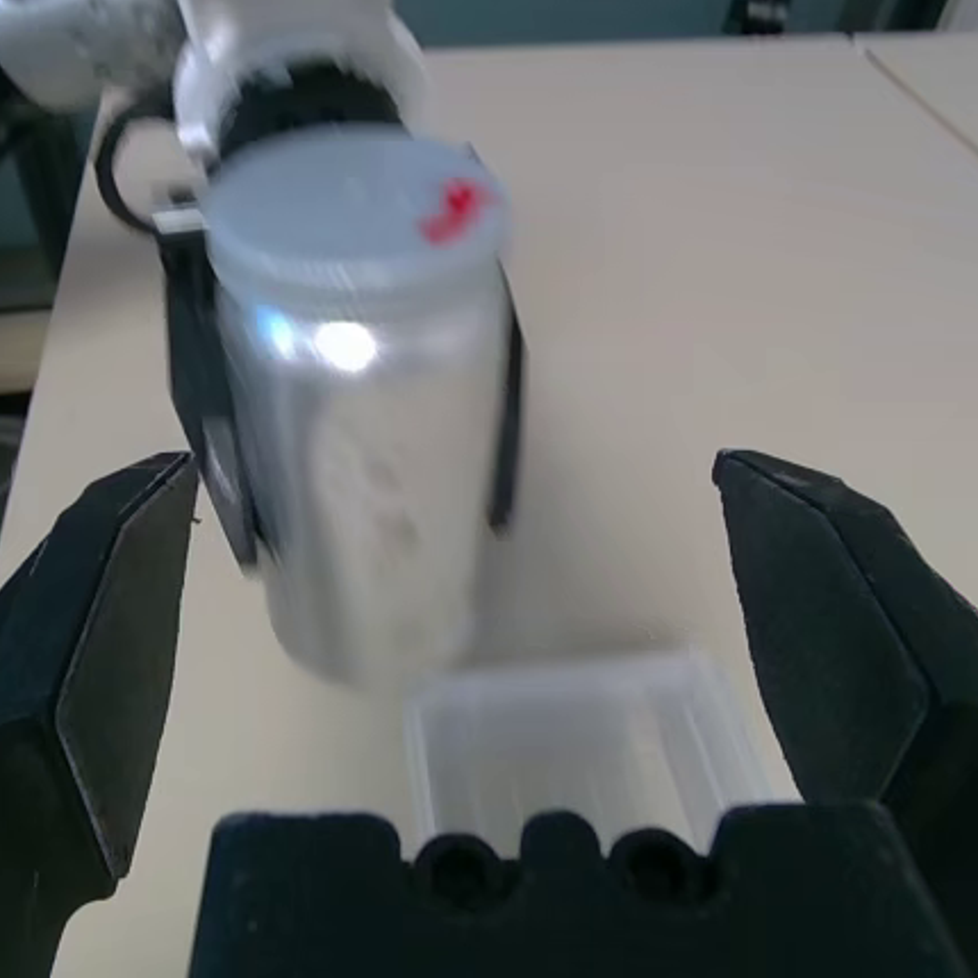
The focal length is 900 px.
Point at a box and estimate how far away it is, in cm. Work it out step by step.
Location: (599, 742)
Endpoints: (411, 761), (752, 746)
Span in the image = √((752 - 411)² + (761 - 746)²) = 341 px
Physical span ≈ 11.1 cm
Distance = focal length · physical span / span in the image = 900 · 11.1 / 341 = 29.3 cm
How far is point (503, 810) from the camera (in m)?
0.287
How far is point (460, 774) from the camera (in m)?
0.295
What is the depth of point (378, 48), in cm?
23.2
